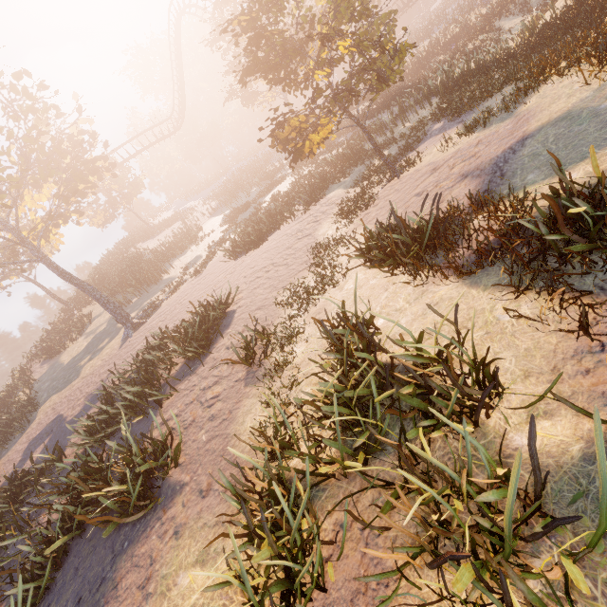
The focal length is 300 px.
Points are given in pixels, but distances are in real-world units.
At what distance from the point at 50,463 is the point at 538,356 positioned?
14.4 meters

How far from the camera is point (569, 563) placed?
1990 mm

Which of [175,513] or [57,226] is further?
[57,226]

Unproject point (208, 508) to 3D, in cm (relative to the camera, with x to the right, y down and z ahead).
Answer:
(-164, 354, 523)

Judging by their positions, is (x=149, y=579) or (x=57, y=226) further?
(x=57, y=226)

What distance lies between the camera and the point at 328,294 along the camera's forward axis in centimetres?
888

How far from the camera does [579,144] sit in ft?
18.7

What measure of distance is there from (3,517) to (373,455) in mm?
13502

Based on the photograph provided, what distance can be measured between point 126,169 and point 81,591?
4177 centimetres

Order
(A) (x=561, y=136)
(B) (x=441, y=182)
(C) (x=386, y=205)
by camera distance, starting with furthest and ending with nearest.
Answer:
(C) (x=386, y=205) > (B) (x=441, y=182) > (A) (x=561, y=136)

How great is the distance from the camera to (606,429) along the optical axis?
271cm

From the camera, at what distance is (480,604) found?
2.26 m

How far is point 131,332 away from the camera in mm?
18734

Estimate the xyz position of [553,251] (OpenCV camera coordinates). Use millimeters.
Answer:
(3644, -754, 4426)

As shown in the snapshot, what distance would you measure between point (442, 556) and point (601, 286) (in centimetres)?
348

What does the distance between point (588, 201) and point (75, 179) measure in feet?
78.1

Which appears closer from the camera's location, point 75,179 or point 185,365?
point 185,365

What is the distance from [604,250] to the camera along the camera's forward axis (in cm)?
357

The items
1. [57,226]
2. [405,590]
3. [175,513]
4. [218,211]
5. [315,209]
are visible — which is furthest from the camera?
[218,211]

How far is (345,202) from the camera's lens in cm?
1340

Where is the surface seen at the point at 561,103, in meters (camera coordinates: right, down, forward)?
(6.10, -4.73, 7.20)

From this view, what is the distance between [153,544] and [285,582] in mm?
3388

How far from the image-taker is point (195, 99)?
194 ft
